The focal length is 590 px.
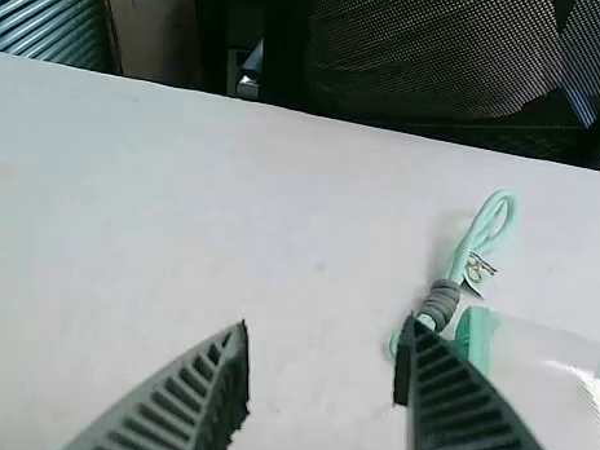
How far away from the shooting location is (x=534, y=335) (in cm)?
32.0

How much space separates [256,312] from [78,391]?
3.64 inches

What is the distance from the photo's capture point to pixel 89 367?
0.26 meters

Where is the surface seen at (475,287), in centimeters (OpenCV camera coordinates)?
(9.9, 3.5, 33.9)

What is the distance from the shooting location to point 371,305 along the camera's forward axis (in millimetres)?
319

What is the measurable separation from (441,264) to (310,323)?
99 mm

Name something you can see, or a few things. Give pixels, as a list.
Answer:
- strap [475, 252]
- dark mesh chair [455, 22]

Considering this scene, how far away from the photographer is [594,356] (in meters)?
0.32

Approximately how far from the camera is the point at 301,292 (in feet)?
1.04

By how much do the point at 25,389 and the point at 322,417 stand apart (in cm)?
12.8

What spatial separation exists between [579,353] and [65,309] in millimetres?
262

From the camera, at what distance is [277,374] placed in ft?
0.91

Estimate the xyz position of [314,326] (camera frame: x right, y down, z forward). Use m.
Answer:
(0.007, 0.052, 0.302)

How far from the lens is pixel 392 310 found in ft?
1.05

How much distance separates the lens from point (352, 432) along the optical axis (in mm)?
264
